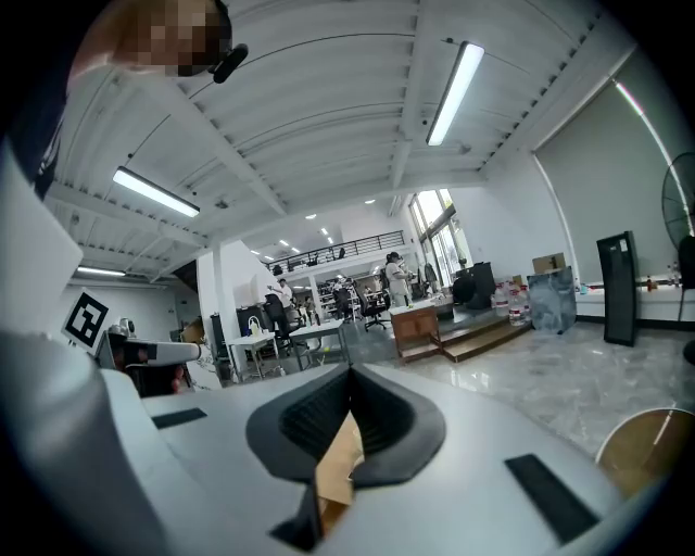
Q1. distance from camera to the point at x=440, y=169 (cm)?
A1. 235.6

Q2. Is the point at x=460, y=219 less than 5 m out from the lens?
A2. yep

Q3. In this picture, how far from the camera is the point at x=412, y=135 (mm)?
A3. 1425

